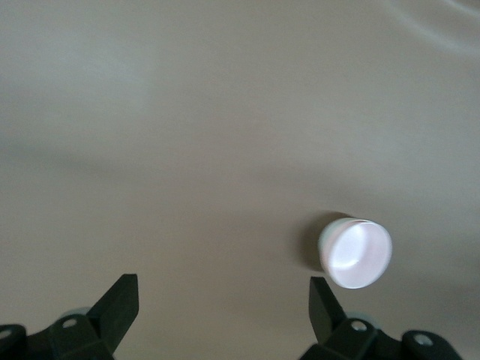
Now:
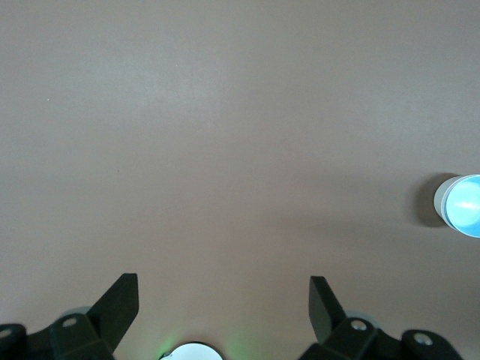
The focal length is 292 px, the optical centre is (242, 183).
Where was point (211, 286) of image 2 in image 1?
[35, 320]
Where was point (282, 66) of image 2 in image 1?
[149, 49]
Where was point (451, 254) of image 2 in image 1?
hidden
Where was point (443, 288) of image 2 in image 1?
hidden
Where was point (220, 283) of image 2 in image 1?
[49, 318]
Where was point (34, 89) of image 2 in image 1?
out of view
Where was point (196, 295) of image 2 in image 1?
hidden
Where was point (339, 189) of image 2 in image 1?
[210, 215]
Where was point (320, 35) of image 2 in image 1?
[202, 19]
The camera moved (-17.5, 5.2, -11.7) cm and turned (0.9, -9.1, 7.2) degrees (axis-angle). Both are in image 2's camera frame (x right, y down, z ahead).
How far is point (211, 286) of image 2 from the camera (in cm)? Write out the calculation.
Match in image 1: (35, 320)
Lens distortion: small
Without the rotation = (35, 320) rotated by (-0.9, 9.1, -7.2) degrees = (114, 334)
Parallax in x = 114 - 211 = -97 px
Pixels from centre = 114 - 242 = -128 px
Depth = (focal length · move right - pixels from centre · move ahead) / parallax = (292 · (-17.5) - (-128) · (-11.7)) / (-97) = (-5110 - 1497.6) / (-97) = -6607.6 / (-97) = 68.1 cm
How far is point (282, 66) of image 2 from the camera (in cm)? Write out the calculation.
Match in image 1: (149, 49)
Lens distortion: small
Without the rotation = (149, 49) rotated by (-0.9, 9.1, -7.2) degrees = (184, 69)
Parallax in x = 184 - 282 = -98 px
Pixels from centre = 184 - 242 = -58 px
Depth = (focal length · move right - pixels from centre · move ahead) / parallax = (292 · (-17.5) - (-58) · (-11.7)) / (-98) = (-5110 - 678.6) / (-98) = -5788.6 / (-98) = 59.1 cm
